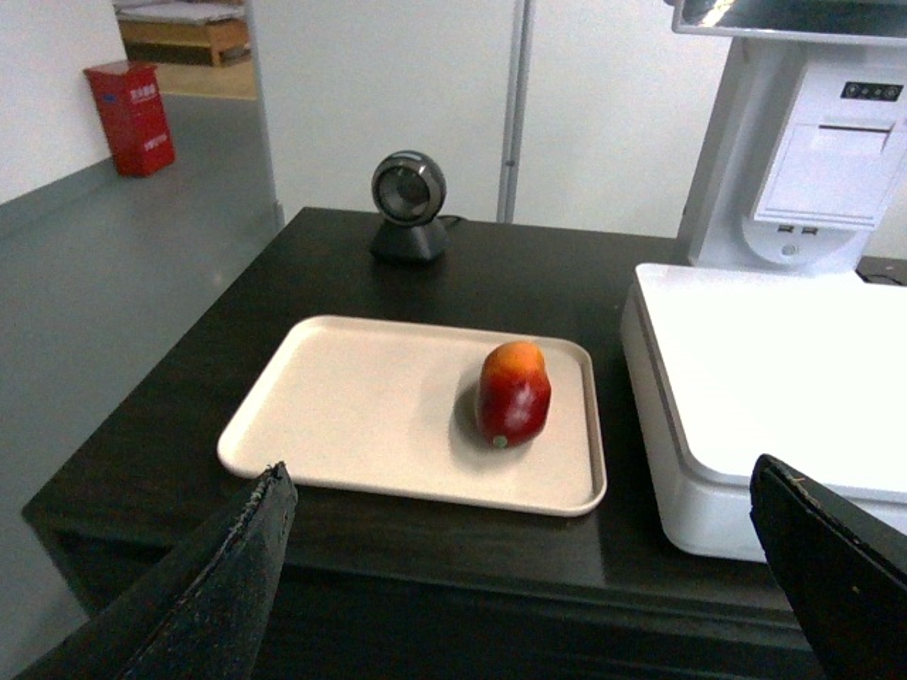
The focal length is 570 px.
How far is the tray at 360,403 beyond where the jaws currently end, along the gripper axis, in centimetres? 33.7 centimeters along the approach axis.
need to line the fingers up with the tray at 360,403, which way, left or right? Should be left.
